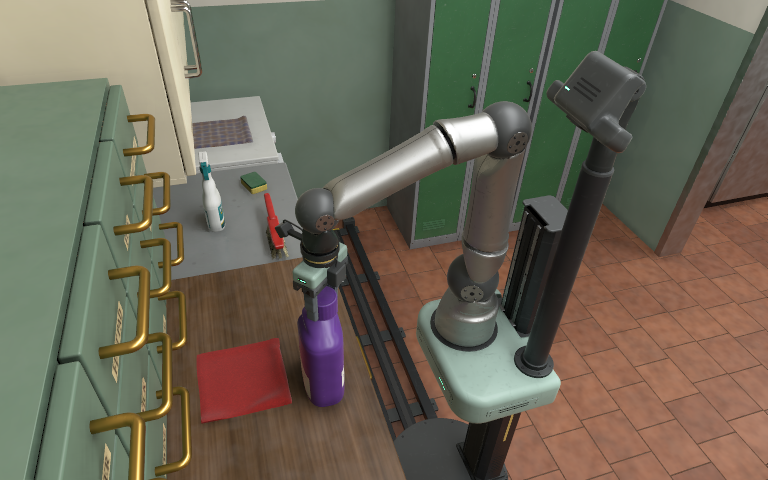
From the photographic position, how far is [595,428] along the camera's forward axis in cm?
221.7

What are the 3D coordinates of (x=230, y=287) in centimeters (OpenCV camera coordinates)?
(-43.4, 13.4, 151.4)

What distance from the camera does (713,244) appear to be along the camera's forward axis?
320.6 centimetres

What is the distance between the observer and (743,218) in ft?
11.231

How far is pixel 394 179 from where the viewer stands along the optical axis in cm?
88.4

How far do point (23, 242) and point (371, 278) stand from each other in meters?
2.281

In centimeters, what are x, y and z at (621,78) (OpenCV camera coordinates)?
(33.5, -22.8, 75.6)

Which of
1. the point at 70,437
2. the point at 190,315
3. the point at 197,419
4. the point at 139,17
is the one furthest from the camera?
the point at 190,315

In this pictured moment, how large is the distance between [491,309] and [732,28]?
2.126 meters

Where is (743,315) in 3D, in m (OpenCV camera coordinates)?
(1.847, 0.388, 2.752)

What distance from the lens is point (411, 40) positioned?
250.0cm

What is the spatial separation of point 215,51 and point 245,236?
47.16 inches

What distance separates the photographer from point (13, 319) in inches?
18.96

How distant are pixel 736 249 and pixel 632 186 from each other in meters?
0.709

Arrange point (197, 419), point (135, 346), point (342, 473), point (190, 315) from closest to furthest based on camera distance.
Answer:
point (135, 346) < point (342, 473) < point (197, 419) < point (190, 315)

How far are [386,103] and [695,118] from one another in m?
1.587

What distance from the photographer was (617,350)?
2544 millimetres

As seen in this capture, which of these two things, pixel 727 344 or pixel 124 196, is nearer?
pixel 124 196

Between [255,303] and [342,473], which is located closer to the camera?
[342,473]

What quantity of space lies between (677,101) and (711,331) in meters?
1.189

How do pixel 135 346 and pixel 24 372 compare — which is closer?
pixel 24 372

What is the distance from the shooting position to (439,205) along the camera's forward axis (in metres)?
2.919

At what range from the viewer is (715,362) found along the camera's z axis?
2.507 metres
